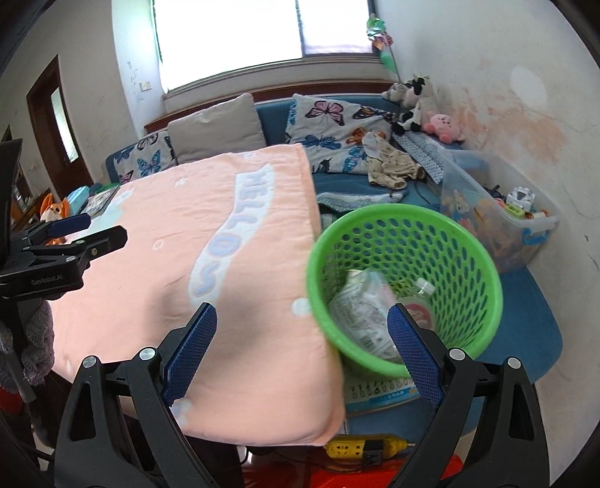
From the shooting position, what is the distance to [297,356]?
208 millimetres

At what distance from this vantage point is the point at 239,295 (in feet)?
0.89

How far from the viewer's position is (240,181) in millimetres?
502

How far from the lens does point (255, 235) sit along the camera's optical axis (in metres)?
0.35

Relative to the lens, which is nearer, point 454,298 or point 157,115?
point 454,298

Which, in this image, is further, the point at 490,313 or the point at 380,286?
the point at 380,286

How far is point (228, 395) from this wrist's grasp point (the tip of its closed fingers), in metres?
0.14

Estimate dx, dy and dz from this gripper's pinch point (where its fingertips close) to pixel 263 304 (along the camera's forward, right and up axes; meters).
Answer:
(0.129, -0.046, -0.036)

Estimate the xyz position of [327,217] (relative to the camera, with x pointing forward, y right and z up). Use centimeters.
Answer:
(85.3, 9.6, 8.9)

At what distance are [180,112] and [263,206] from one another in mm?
1652

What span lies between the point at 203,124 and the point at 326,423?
4.654 ft

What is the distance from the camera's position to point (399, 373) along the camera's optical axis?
178 millimetres

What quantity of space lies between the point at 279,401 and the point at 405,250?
1.070 ft

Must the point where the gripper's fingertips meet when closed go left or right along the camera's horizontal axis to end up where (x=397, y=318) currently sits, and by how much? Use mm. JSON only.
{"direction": "right", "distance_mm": 45}

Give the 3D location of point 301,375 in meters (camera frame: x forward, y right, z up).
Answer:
(0.193, 0.000, -0.126)

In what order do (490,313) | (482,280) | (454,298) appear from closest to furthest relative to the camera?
(490,313), (482,280), (454,298)

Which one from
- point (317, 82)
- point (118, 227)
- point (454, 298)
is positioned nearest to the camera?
point (118, 227)

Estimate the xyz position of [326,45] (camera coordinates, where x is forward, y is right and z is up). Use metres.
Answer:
(1.477, 0.214, 1.719)

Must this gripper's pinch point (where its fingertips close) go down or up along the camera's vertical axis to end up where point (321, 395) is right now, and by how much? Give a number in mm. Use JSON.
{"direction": "down", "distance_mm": 103}

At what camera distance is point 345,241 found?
348 millimetres

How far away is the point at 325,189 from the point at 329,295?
759 mm

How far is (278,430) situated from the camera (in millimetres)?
155

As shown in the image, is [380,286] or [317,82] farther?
[317,82]

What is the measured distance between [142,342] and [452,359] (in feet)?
1.04

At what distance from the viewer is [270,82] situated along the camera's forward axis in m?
1.63

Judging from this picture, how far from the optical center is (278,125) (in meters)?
1.23

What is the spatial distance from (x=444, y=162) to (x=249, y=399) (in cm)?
86.0
